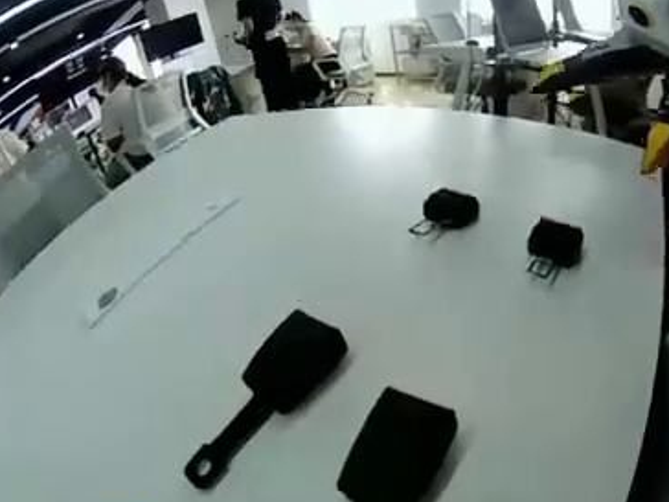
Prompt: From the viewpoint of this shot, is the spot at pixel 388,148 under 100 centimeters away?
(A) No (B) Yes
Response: (B) Yes

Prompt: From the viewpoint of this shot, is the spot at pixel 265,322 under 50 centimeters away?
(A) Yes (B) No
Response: (A) Yes

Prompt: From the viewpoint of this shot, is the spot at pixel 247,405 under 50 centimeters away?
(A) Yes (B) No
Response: (A) Yes

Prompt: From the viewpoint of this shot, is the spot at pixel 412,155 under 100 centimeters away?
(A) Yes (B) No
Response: (A) Yes

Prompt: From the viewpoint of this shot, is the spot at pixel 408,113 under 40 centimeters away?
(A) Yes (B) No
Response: (B) No

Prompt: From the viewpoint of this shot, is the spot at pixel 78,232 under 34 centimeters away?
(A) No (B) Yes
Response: (A) No

